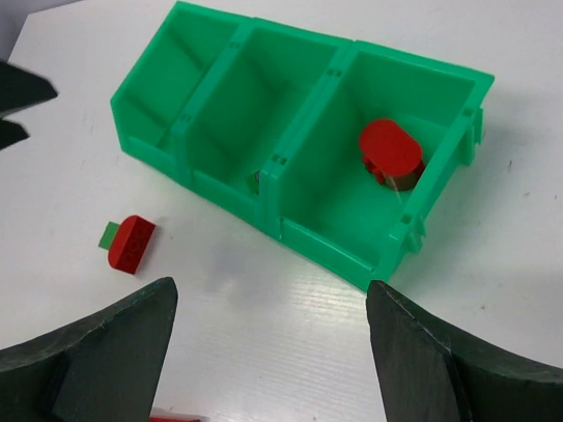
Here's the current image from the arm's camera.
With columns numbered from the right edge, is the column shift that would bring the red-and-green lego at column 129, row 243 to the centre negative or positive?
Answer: negative
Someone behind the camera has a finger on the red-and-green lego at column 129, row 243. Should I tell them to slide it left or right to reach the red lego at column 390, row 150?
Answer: right
